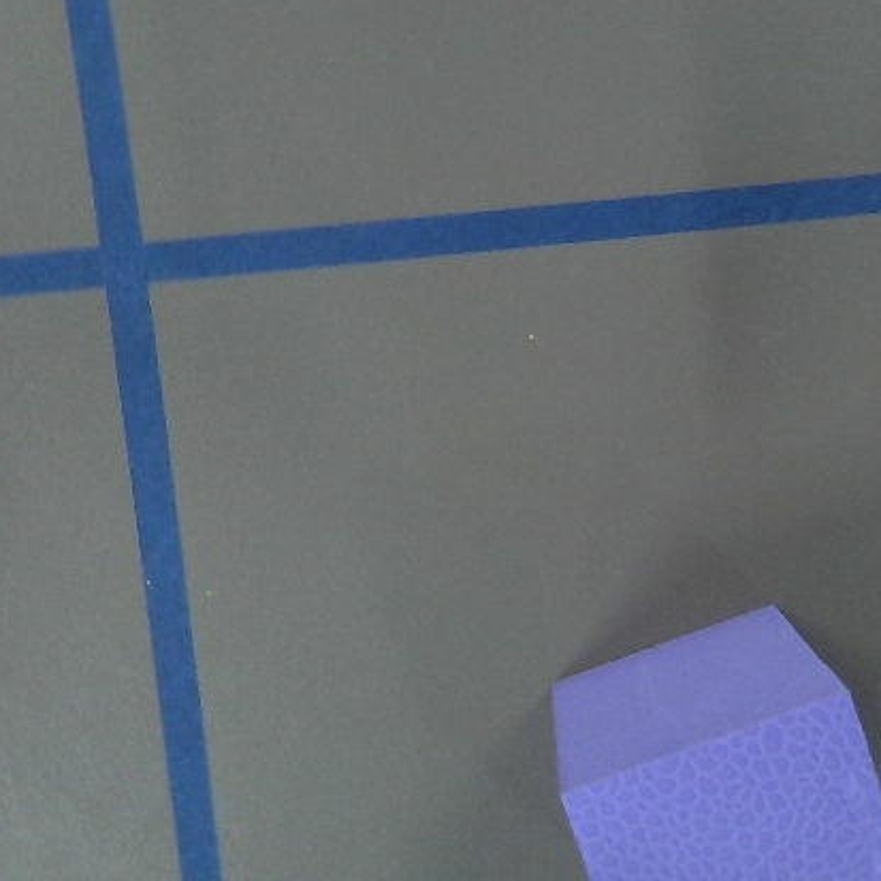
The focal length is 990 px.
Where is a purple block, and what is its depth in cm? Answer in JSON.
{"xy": [730, 766], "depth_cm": 19.7}
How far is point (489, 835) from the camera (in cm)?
25.8
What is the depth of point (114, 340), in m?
0.242
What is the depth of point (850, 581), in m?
0.259
